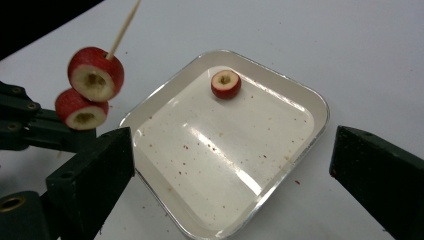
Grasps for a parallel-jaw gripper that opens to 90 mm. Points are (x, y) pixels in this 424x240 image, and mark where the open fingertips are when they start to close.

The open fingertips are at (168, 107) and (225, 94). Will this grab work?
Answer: No

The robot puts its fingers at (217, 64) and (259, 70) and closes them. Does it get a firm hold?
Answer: No

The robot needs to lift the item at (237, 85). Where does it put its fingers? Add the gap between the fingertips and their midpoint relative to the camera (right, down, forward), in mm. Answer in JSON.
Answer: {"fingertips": [[203, 97], [252, 84]], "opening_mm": 51, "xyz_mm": [16, -29, 221]}

